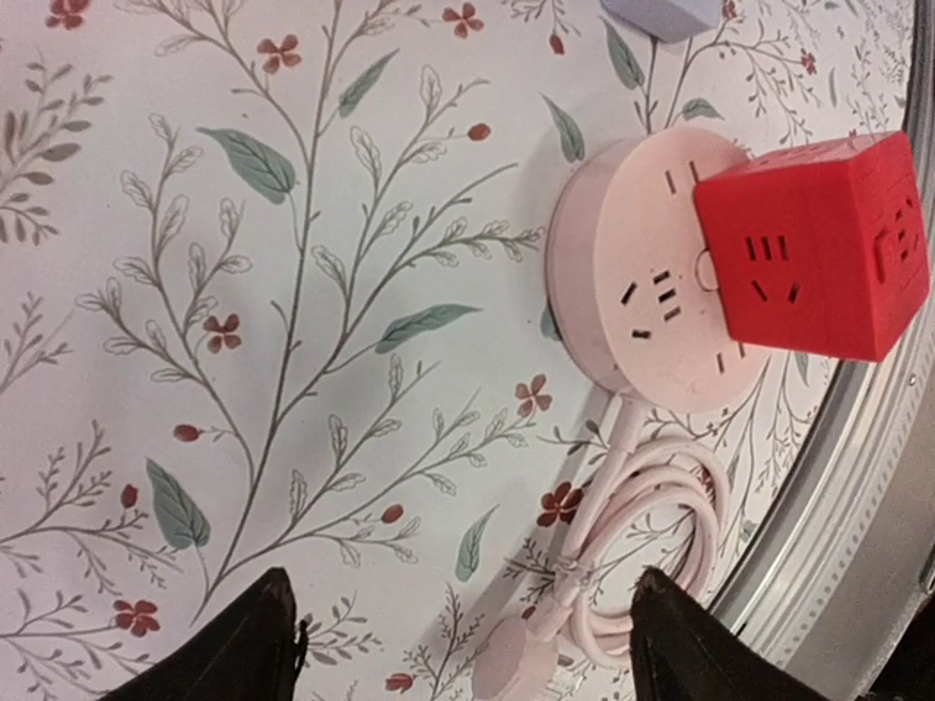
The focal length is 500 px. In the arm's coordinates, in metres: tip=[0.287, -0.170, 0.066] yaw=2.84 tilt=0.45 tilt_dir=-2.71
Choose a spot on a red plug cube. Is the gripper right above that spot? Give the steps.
Red plug cube: pixel (813, 227)
Going straight down, the gripper lands at: (393, 477)
Error right in the image ≈ 0.102 m
Error up in the image ≈ 0.082 m
Image right, in the arm's axes = (cos(yaw), sin(yaw)) = (cos(2.84), sin(2.84)) = (-0.955, 0.297)
Image up, in the arm's axes = (-sin(yaw), cos(yaw)) = (-0.297, -0.955)
Move = error right × image right + error up × image up = 0.102 × (-0.955, 0.297) + 0.082 × (-0.297, -0.955) = (-0.122, -0.048) m
Target = tip + move = (0.287, -0.170) + (-0.122, -0.048) = (0.165, -0.218) m
Distance to move = √((-0.122)² + (-0.048)²) = 0.131 m
Lined up (within 0.02 m)? 0.131 ≥ 0.02, so no
